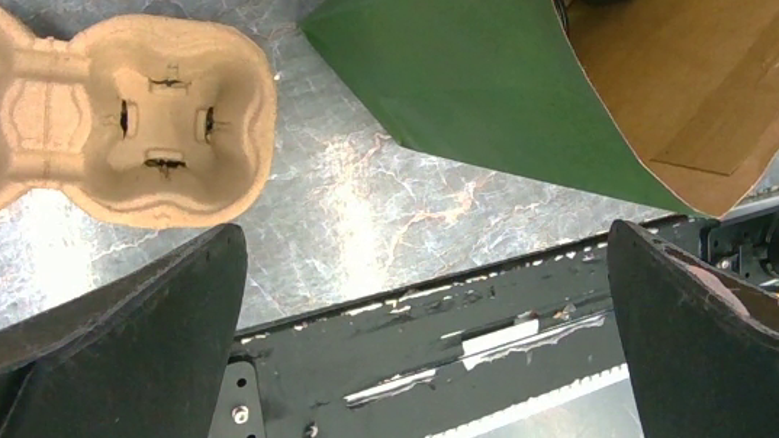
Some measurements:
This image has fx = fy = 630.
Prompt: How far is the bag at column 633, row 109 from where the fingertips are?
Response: 18.0 cm.

